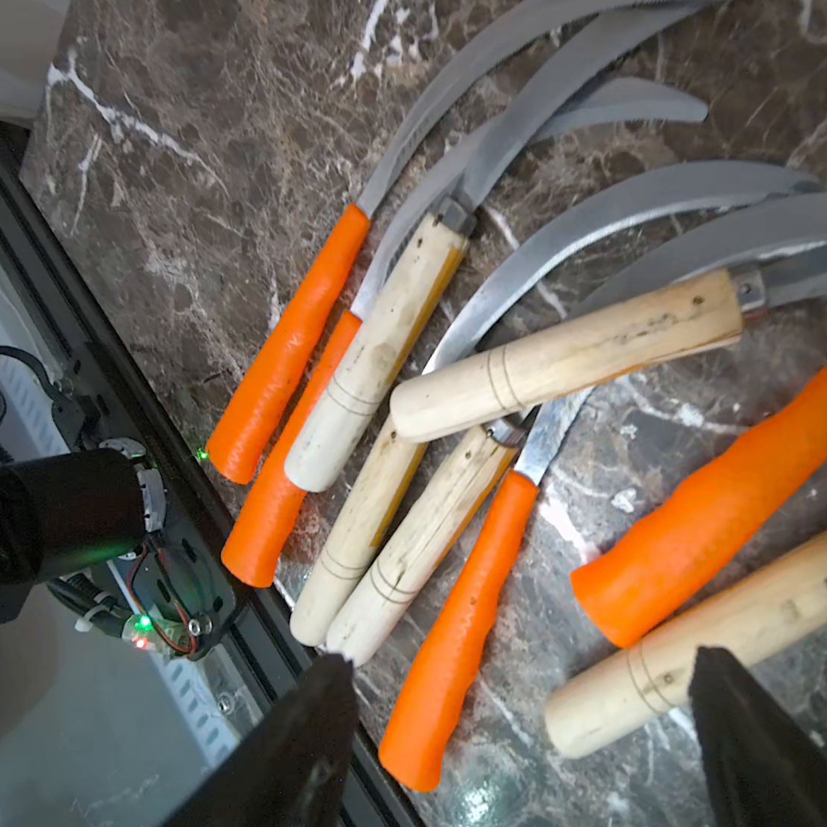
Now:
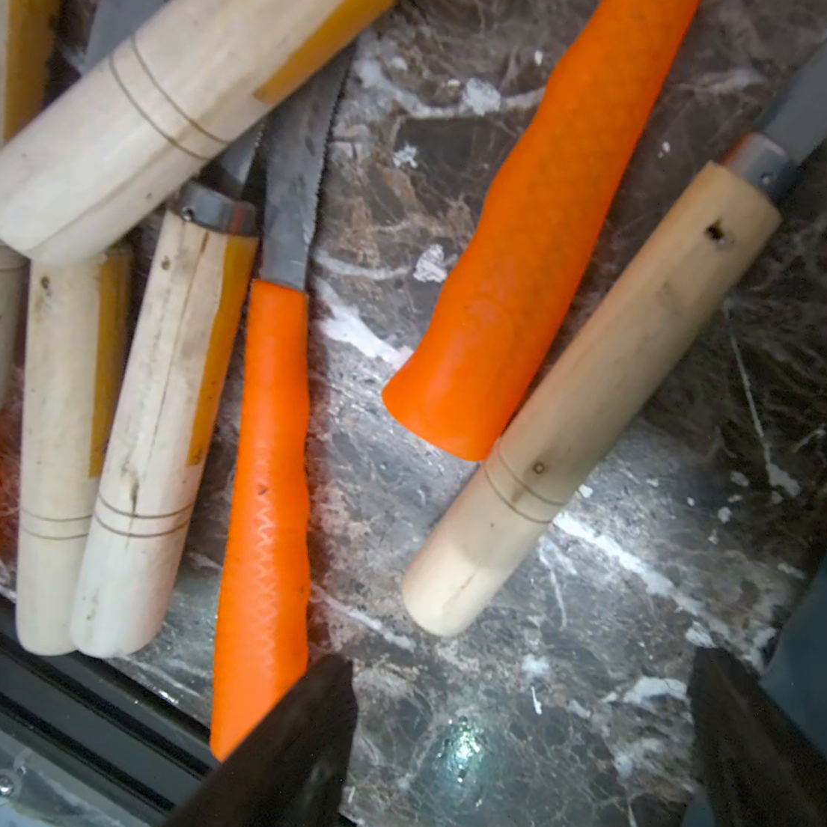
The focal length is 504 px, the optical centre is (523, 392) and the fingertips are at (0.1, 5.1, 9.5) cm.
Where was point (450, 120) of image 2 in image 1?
[665, 421]
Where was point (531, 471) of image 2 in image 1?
[661, 678]
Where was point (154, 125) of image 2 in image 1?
[499, 401]
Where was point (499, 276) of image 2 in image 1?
[676, 537]
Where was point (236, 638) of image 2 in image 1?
[421, 688]
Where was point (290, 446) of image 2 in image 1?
[498, 579]
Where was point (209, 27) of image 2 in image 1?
[548, 367]
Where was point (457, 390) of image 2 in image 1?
[625, 600]
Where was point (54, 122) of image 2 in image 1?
[447, 384]
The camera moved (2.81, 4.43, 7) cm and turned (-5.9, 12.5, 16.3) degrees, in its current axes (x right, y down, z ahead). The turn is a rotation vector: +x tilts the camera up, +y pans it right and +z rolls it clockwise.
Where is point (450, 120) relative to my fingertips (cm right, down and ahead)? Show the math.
Match in image 1: (665, 421)
Lens distortion: small, but non-square pixels can throw off triangulation
Depth by eye: about 12.5 cm
Right of the camera: about -1.8 cm
Down from the camera: about -6.3 cm
From the fingertips = (right, down, depth) - fingertips = (-1.8, -6.3, 12.5) - (0.1, 5.1, 9.5) = (-1.9, -11.4, 3.0) cm
Between the fingers? no
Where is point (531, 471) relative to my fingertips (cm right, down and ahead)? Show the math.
Match in image 1: (661, 678)
Lens distortion: small, but non-square pixels can throw off triangulation
Depth by eye: about 12.1 cm
Right of the camera = (x - centre x) * depth / focal length = (531 - 523) * 12.1 / 504 = 0.2 cm
Down from the camera = (y - centre y) * depth / focal length = (471 - 392) * 12.1 / 504 = 1.9 cm
From the fingertips = (right, down, depth) - fingertips = (0.2, 1.9, 12.1) - (0.1, 5.1, 9.5) = (0.1, -3.2, 2.6) cm
Between the fingers? no
